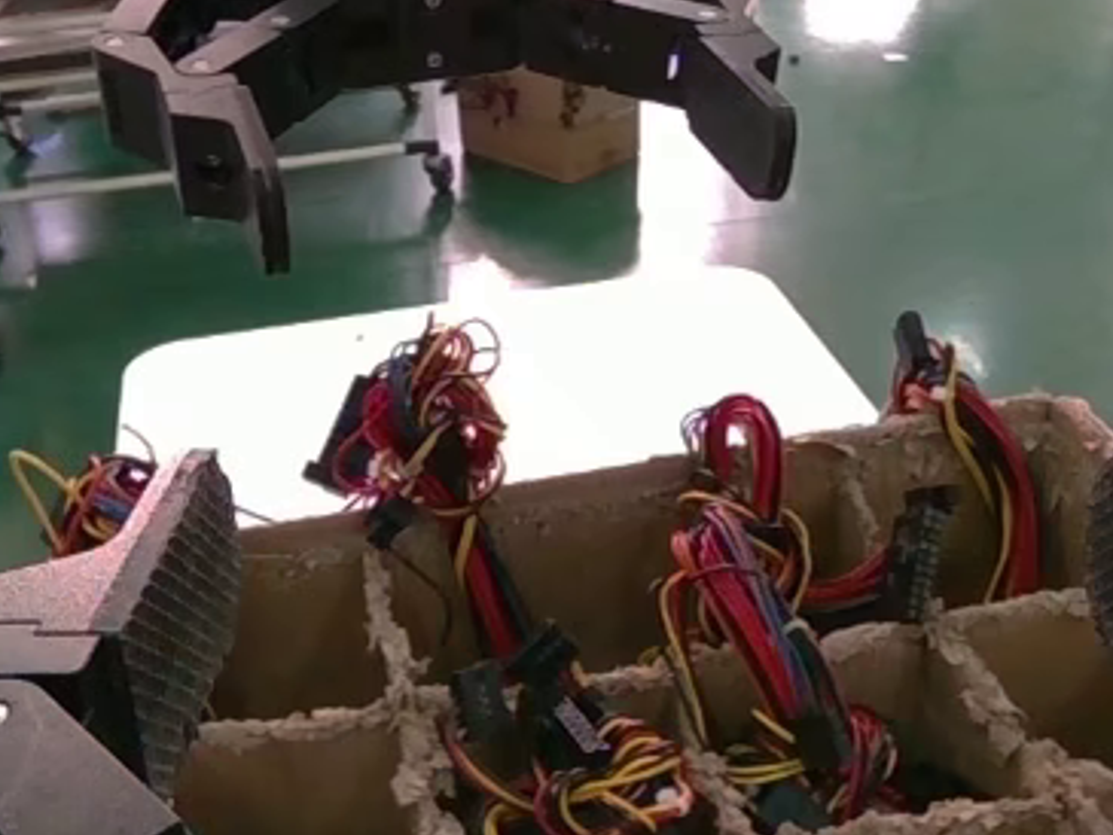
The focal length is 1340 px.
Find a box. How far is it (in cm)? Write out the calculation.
Pixel: (544, 126)
Edge pixels: (463, 106), (634, 149)
Apparent span = sqrt((634 - 463)**2 + (149 - 106)**2) = 176 px
Physical span ~ 46.3 cm
Depth = focal length * physical span / apparent span = 1340 * 46.3 / 176 = 352.5 cm
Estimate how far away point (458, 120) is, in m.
3.550
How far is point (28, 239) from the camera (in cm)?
323.9
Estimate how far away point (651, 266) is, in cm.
300.2
